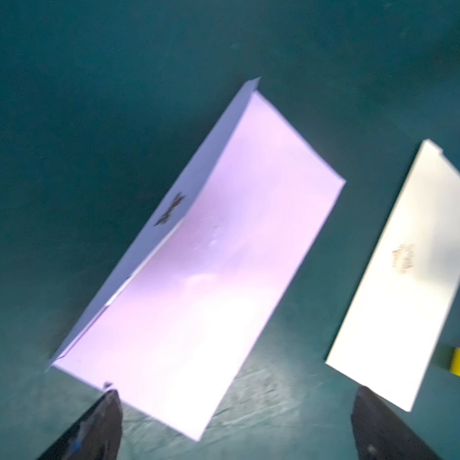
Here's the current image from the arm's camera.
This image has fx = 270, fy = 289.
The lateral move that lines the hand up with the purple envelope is 2.0 inches to the left.
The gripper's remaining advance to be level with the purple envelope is 2.8 inches.
